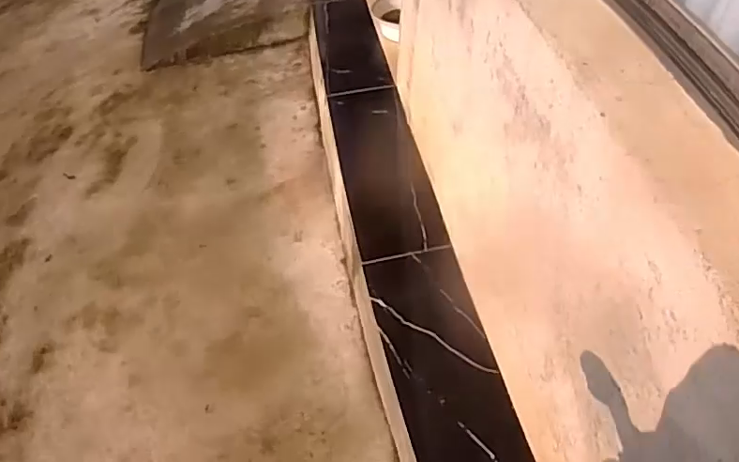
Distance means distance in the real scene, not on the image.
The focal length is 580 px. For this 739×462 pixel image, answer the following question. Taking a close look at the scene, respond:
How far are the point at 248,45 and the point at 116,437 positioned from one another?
1.908 metres

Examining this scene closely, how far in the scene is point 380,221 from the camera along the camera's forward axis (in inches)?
69.61

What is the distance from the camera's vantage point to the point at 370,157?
200.0 centimetres

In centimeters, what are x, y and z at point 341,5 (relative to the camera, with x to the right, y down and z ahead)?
(-18.0, -104.5, 259.3)

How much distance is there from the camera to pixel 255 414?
4.959ft

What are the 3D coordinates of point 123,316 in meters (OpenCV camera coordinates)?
(-0.829, 0.249, 1.788)

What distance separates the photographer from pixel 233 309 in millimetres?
1759

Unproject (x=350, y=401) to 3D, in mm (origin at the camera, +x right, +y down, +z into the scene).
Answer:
(-63, 456, 1538)

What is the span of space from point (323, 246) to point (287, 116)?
0.720 meters

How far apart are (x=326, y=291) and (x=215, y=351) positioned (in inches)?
15.27

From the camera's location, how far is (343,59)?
7.466ft

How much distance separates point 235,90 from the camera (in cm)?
252.9

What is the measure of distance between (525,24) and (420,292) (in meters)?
0.798

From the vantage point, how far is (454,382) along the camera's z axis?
136.2cm

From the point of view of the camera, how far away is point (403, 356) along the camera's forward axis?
4.629ft

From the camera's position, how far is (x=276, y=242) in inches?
76.44

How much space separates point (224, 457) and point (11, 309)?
1061mm
